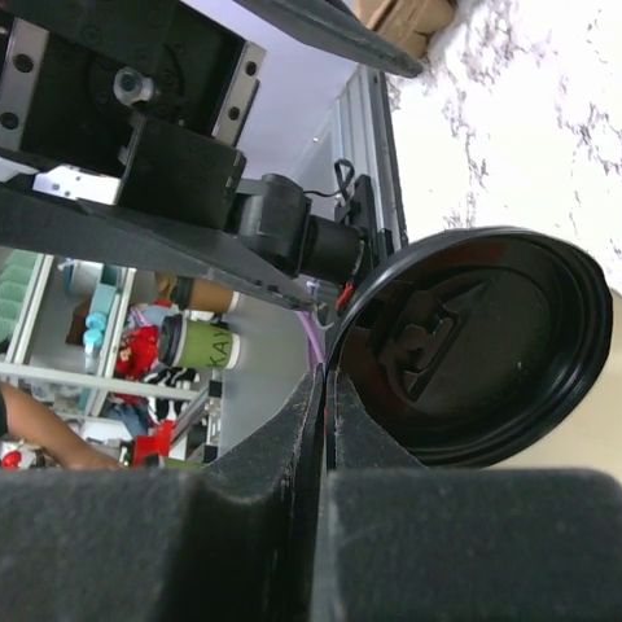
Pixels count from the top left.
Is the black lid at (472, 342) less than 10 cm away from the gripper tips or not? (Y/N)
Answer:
Y
